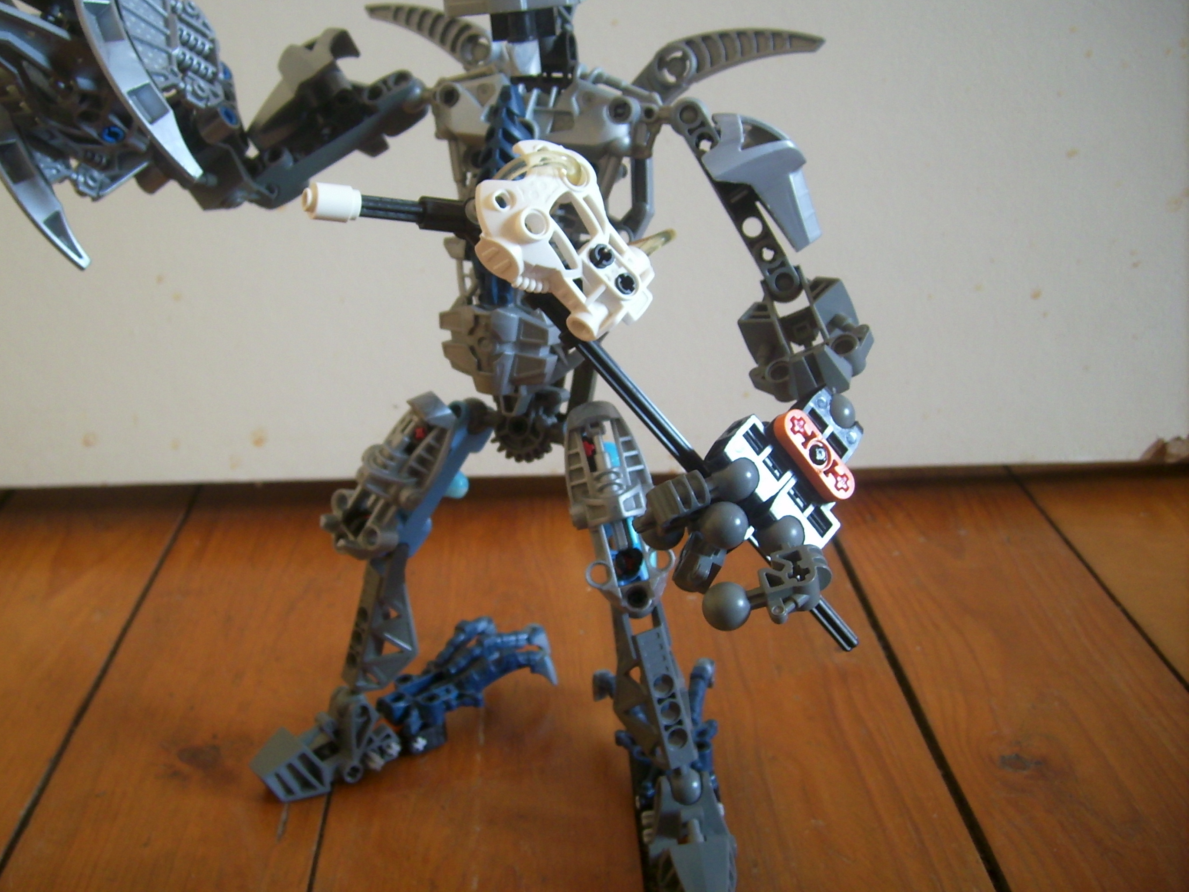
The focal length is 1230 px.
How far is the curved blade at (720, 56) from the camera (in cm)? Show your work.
Endpoints: (633, 81), (823, 39)
Physical span ≈ 5.1 cm
Apparent span = √((823 - 633)² + (81 - 39)²) = 195 px
Depth = focal length · physical span / apparent span = 1230 · 5.1 / 195 = 32.2 cm
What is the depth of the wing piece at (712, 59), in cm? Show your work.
Endpoints: (633, 81), (823, 40)
Physical span ≈ 5.1 cm
Apparent span = √((823 - 633)² + (81 - 40)²) = 194 px
Depth = focal length · physical span / apparent span = 1230 · 5.1 / 194 = 32.3 cm
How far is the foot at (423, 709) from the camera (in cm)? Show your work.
Endpoints: (264, 782), (546, 631)
Physical span ≈ 10.7 cm
Apparent span = √((546 - 264)² + (782 - 631)²) = 320 px
Depth = focal length · physical span / apparent span = 1230 · 10.7 / 320 = 41.1 cm
